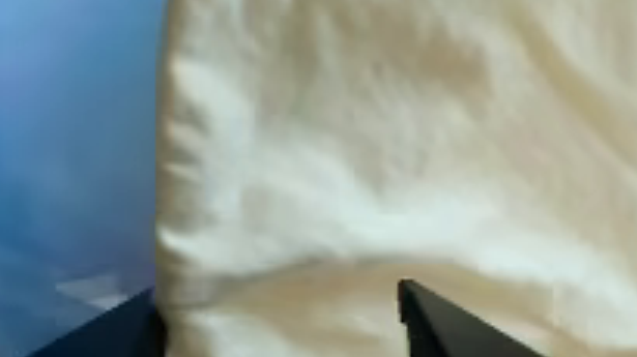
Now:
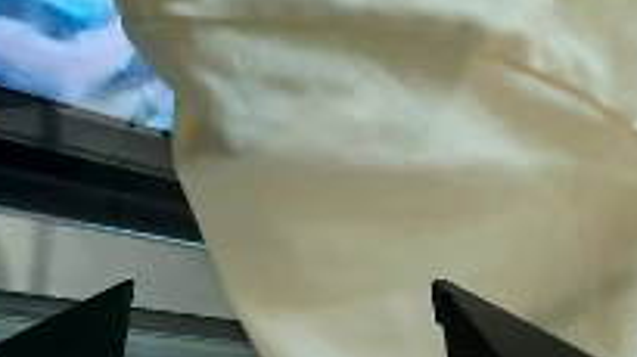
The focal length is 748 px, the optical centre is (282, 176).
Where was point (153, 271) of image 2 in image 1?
out of view
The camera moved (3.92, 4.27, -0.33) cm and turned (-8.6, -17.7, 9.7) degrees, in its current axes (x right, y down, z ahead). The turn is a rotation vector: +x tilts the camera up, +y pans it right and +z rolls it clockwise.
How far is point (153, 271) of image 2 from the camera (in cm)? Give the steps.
Match in image 1: out of view, so can't triangulate
Depth by eye ≈ 22.3 cm
